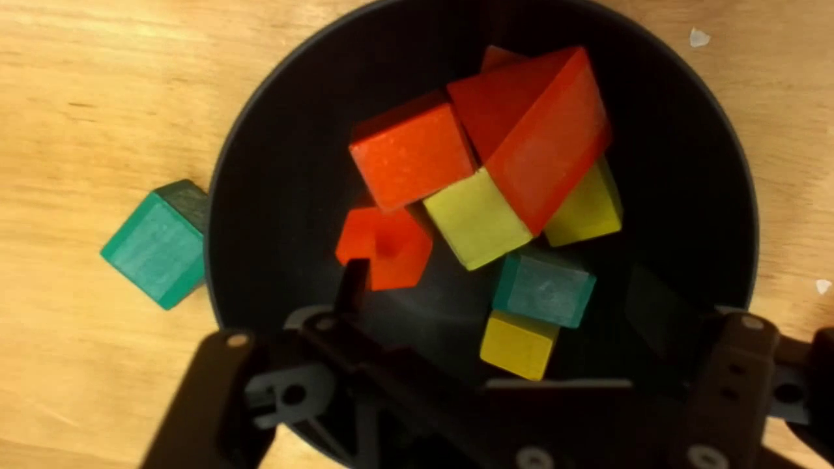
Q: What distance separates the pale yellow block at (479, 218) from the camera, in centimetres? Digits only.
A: 16.8
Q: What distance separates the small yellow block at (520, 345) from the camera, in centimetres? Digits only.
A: 19.4
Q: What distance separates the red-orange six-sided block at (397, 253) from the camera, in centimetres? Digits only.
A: 18.8
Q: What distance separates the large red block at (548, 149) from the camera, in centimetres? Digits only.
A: 15.1
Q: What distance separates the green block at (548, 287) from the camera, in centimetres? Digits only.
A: 18.6
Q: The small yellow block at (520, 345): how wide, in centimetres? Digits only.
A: 2.7
